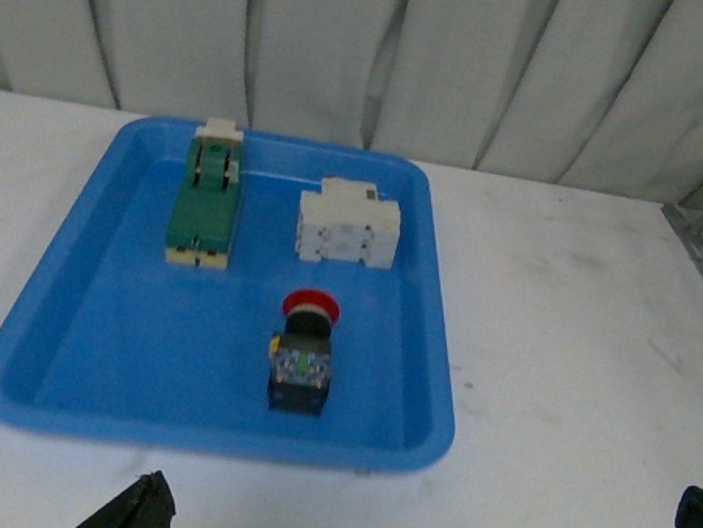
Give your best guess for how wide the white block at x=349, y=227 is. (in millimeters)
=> 76 mm
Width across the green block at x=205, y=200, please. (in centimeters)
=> 4.4 cm
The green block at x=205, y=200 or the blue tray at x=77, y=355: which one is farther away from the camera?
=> the green block
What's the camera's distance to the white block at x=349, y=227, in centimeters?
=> 46.2 cm
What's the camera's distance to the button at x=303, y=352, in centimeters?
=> 37.4 cm
